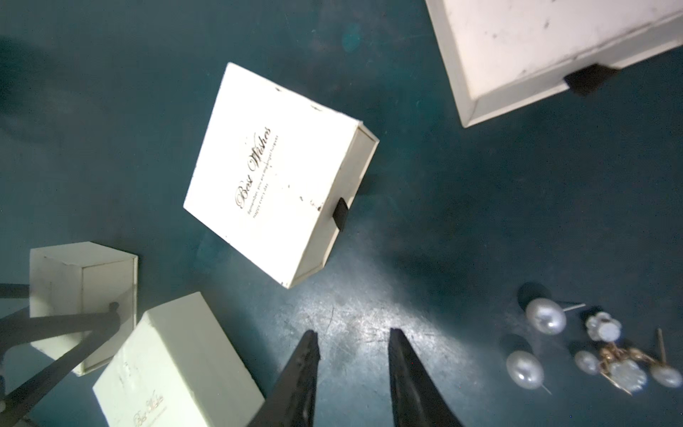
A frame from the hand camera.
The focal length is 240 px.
If an object at the centre and the earrings seen at (x=587, y=362) were listed from left to right, would the earrings seen at (x=587, y=362) be listed before or after the centre object?
(a) after
(b) before
=> (a)
Which border of the frame, right or left, lies furthest from the earrings seen at (x=587, y=362)?
(a) right
(b) left
=> (b)
